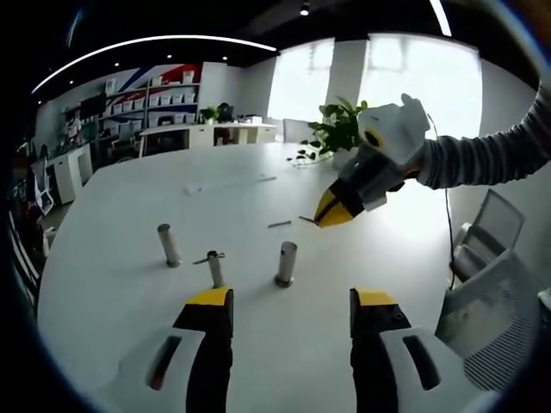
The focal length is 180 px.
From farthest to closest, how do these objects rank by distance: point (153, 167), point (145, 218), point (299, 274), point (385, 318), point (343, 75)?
point (343, 75)
point (153, 167)
point (145, 218)
point (299, 274)
point (385, 318)

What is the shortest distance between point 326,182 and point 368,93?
245.6 centimetres

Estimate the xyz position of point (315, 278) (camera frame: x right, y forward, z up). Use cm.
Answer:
(4.2, 26.0, -10.1)

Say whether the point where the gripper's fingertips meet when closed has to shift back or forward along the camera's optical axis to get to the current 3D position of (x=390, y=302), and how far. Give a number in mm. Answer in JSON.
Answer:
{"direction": "back", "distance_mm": 33}

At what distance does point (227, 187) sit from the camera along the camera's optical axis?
50.1 cm

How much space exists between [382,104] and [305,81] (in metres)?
1.760

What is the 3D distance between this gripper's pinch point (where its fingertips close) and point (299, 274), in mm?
152

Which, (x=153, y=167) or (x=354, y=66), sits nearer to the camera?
(x=153, y=167)

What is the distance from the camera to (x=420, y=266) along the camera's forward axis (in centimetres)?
29.9

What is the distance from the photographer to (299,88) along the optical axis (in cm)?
314.5

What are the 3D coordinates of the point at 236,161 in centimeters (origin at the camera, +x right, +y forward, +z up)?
(-21.9, 74.5, 21.4)

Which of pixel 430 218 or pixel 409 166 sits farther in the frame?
pixel 430 218

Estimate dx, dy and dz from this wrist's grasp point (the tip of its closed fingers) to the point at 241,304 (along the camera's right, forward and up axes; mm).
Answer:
(-61, 88, -58)

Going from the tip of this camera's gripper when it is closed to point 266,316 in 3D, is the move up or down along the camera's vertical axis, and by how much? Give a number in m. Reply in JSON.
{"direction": "down", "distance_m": 0.069}

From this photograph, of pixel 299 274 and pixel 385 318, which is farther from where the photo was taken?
pixel 299 274

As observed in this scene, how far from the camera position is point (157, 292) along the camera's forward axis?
18.4cm

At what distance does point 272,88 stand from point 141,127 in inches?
138.07

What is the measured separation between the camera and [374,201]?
8.08 inches

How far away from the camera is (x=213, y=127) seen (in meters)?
2.472

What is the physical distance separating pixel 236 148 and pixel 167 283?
3.033 ft

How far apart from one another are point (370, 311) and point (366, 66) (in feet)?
10.239

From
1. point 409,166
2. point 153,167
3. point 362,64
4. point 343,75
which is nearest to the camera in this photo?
point 409,166

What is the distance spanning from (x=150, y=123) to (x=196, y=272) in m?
5.184

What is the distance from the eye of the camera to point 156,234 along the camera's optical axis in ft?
0.916

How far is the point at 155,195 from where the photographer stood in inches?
15.81

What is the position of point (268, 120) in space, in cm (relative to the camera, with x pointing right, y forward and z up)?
(-47.3, 408.6, 223.5)

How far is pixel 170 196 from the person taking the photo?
0.407m
